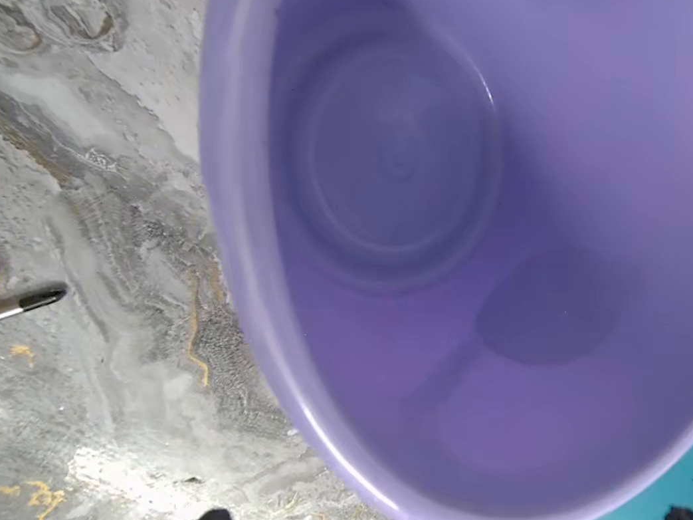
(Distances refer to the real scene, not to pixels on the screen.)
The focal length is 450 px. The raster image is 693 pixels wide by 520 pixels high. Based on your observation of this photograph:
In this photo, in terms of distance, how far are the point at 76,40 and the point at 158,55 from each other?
0.027 m

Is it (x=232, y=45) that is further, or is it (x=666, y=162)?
(x=666, y=162)

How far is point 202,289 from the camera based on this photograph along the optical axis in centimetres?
24.5

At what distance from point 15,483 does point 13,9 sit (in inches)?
7.38

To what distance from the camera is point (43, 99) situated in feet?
0.695

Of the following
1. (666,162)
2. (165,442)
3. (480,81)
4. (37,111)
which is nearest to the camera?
(666,162)

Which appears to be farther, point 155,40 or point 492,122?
point 492,122

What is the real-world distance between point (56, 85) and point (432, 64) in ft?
0.521

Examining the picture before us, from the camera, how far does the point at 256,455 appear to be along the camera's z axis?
276 mm

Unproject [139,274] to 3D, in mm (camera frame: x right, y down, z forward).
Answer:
(-91, 7, 235)

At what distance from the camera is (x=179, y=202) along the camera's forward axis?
9.17 inches

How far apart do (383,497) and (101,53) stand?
0.652ft

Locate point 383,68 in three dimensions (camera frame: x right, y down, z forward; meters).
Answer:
(0.021, -0.089, 0.231)

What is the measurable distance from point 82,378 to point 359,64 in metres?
0.189

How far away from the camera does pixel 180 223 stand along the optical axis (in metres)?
0.235

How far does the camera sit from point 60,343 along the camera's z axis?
0.759ft

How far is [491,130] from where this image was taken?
0.243 meters

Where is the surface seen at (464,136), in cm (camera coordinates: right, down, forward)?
(6.6, -6.4, 24.4)

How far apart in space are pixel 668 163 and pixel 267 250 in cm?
17.2

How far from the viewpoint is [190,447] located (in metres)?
0.262

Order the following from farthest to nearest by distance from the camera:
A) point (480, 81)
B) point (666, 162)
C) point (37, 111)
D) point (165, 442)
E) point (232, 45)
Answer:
point (165, 442) → point (480, 81) → point (37, 111) → point (666, 162) → point (232, 45)

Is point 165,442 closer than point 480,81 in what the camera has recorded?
No

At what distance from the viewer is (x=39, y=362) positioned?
0.231 metres
